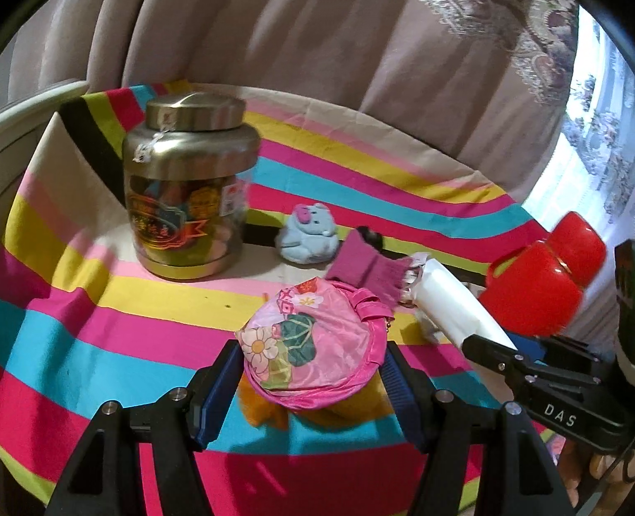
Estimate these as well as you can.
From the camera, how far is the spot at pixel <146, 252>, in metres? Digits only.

0.212

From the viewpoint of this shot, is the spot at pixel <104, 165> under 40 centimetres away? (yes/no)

yes

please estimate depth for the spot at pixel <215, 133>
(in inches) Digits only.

6.9

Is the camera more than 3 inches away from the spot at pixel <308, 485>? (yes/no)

yes

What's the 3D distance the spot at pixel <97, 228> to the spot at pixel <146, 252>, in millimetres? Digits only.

84

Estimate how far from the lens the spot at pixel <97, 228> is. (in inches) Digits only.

8.2

